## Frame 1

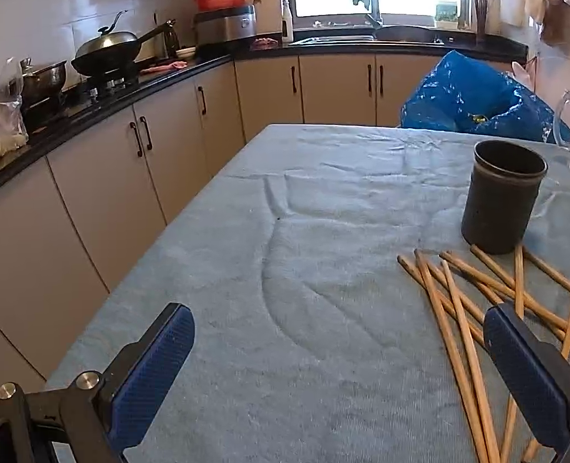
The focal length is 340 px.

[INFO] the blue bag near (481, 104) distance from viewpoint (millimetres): 772
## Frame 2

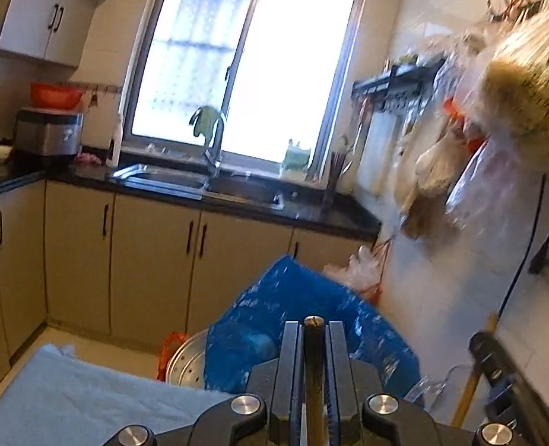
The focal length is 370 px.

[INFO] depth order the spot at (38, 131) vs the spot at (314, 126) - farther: spot at (314, 126)
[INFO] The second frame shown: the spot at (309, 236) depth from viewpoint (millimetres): 1446
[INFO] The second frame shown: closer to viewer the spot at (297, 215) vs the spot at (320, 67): spot at (297, 215)
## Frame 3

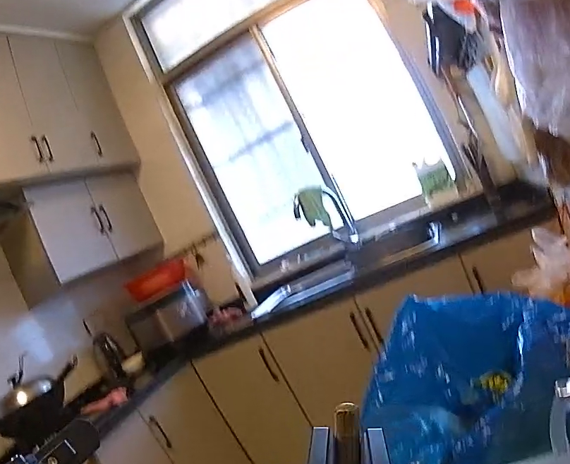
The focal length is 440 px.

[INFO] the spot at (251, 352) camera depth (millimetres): 1539
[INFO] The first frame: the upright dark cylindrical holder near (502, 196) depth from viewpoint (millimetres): 277
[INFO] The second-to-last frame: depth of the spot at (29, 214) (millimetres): 1257
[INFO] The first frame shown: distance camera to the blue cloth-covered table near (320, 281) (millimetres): 325
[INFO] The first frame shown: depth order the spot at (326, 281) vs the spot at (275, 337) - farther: spot at (326, 281)
